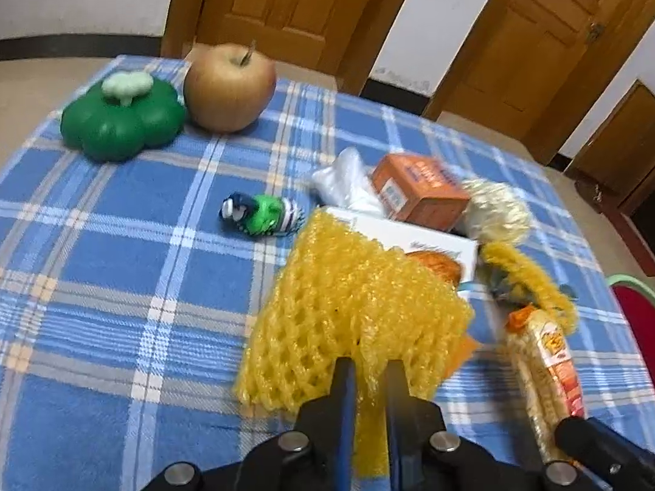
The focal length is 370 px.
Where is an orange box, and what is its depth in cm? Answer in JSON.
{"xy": [418, 191], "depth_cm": 21.3}
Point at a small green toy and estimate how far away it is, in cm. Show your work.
Location: (259, 216)
Endpoints: (260, 237), (262, 193)
Apparent span = √((262 − 260)² + (237 − 193)²) = 44 px
Actual span ≈ 2.4 cm
Distance from the camera = focal length × actual span ÷ apparent span = 370 × 2.4 ÷ 44 = 20.2 cm
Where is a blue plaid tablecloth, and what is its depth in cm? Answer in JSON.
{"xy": [75, 327], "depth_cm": 12.5}
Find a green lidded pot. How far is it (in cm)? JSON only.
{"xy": [124, 118], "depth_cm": 18.4}
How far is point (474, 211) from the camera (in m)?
0.251
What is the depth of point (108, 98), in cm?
18.3
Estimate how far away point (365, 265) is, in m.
0.129
